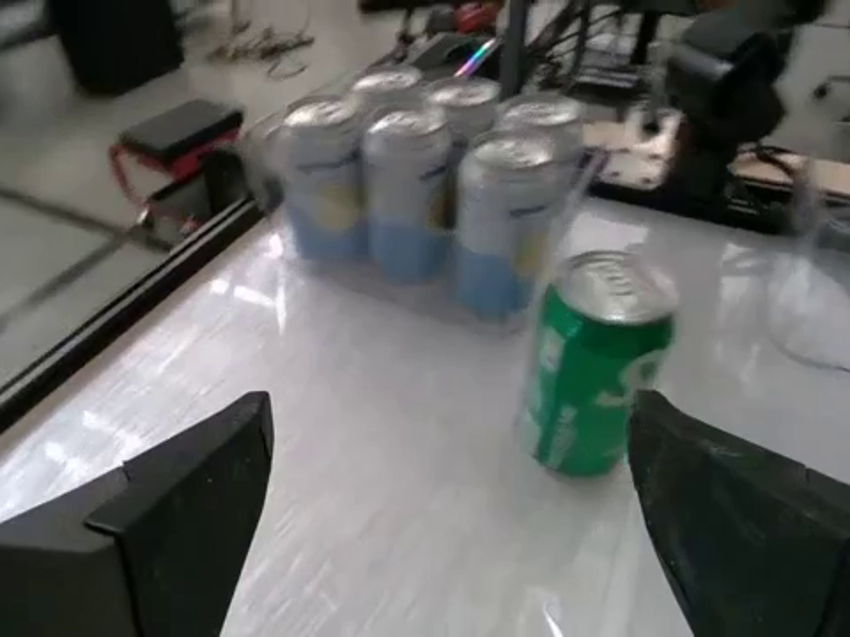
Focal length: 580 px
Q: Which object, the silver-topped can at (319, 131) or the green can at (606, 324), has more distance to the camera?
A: the silver-topped can
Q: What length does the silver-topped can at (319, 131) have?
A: 126 mm
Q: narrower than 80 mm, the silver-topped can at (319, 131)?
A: yes
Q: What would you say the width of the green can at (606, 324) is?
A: 58 mm
